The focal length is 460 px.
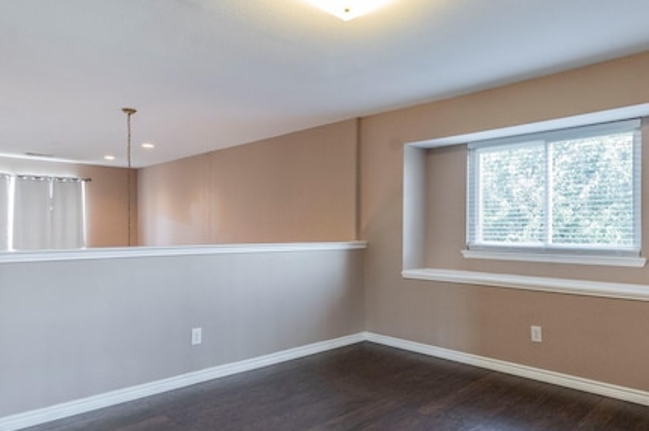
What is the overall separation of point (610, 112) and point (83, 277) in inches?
150

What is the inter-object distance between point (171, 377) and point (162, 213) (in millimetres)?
5611

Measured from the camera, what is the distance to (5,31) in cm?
295

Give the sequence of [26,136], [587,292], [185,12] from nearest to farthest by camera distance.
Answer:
[185,12]
[587,292]
[26,136]

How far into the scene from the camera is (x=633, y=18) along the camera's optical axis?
2.61 m

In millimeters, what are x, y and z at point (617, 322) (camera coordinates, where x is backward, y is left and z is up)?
(-3120, -2076, -762)

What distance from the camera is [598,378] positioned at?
3197 millimetres

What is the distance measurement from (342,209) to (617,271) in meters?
2.69

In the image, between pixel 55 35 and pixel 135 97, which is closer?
pixel 55 35

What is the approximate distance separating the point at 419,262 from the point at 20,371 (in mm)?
3431

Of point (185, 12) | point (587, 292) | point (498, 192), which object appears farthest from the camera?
point (498, 192)

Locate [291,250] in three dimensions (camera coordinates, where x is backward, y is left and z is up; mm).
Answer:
(-4324, 306, -335)

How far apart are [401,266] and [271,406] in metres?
2.02

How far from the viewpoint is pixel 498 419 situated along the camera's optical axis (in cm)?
278

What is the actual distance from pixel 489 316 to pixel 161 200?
6654 mm

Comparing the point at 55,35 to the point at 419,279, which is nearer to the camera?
the point at 55,35

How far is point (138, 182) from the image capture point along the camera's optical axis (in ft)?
30.8

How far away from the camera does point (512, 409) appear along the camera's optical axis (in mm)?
2943

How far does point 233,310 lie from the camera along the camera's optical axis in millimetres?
3870

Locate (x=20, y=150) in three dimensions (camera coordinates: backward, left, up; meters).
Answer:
(-7.37, 4.64, 0.97)

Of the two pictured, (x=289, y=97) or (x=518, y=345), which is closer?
(x=518, y=345)

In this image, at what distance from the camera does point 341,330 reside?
4.66 meters

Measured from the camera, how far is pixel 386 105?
4496mm
